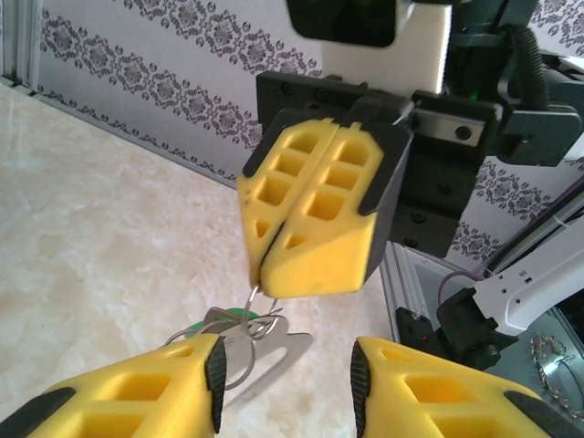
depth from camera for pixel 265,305 48.7 centimetres
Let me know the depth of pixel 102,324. 36.8 centimetres
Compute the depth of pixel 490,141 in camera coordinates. 14.0 centimetres
